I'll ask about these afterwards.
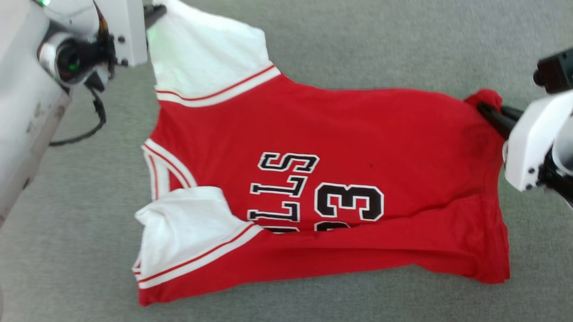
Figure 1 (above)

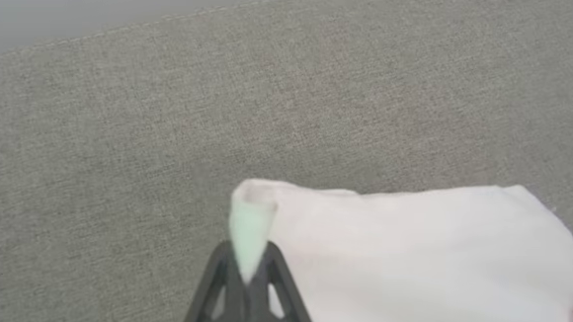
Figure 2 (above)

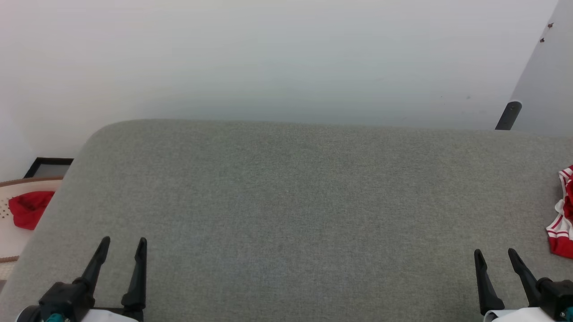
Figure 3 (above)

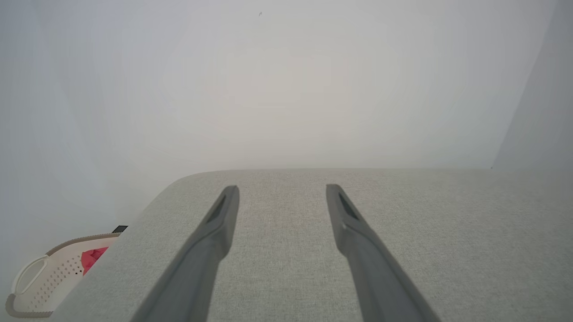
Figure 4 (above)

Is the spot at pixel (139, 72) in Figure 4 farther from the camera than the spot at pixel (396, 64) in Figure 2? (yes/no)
Yes

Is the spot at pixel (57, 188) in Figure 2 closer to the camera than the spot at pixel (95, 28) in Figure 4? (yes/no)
Yes

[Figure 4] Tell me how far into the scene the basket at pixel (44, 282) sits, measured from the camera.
21.2 in

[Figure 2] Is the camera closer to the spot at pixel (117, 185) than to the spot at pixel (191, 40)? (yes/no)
Yes

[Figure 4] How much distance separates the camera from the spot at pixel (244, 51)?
22.2 in

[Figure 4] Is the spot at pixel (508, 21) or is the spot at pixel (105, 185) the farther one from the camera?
The spot at pixel (105, 185)

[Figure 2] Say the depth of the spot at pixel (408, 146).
10.1 in

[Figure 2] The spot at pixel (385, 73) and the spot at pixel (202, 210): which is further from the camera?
The spot at pixel (385, 73)

